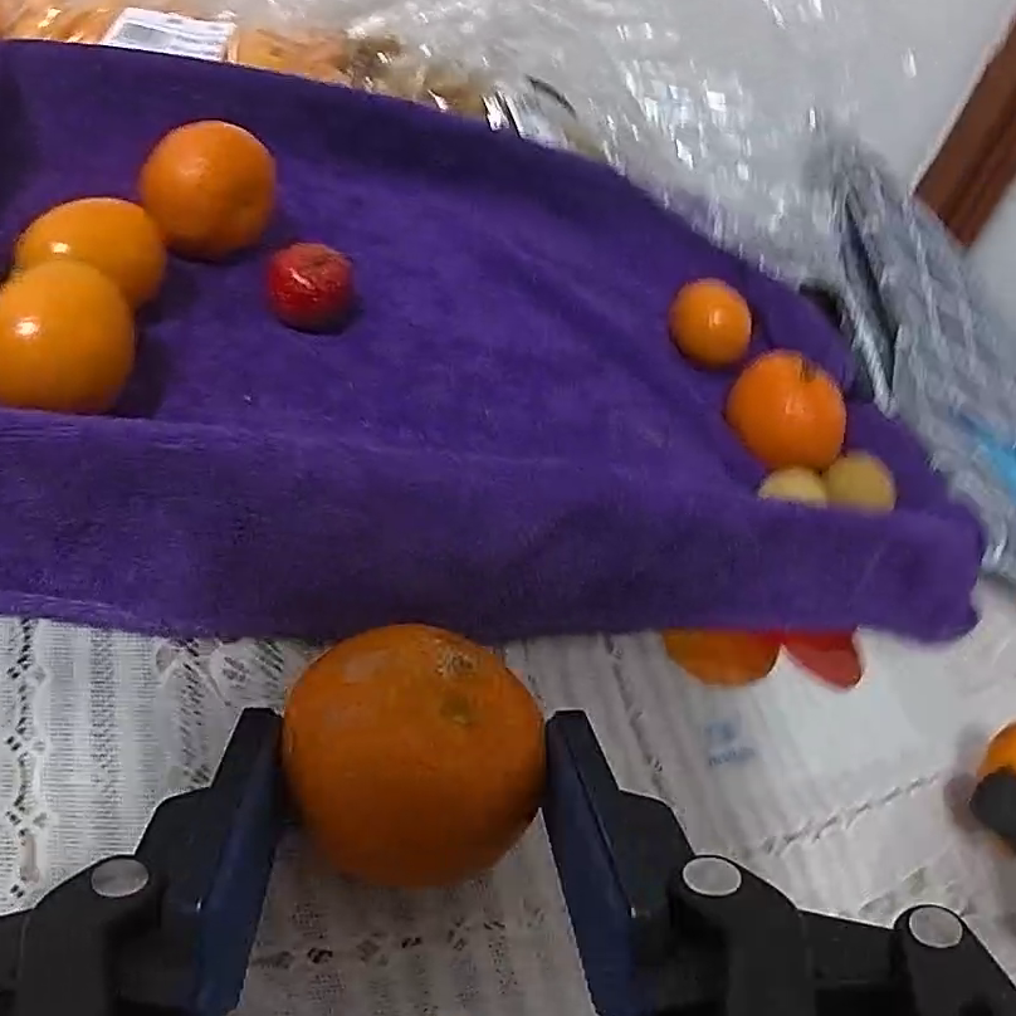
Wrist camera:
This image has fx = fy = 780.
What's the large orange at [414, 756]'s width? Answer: ~1.5 inches
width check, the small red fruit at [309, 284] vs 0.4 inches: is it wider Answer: yep
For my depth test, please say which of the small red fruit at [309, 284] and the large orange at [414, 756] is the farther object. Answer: the small red fruit
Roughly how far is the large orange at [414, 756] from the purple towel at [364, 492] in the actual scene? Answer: ~1.8 inches
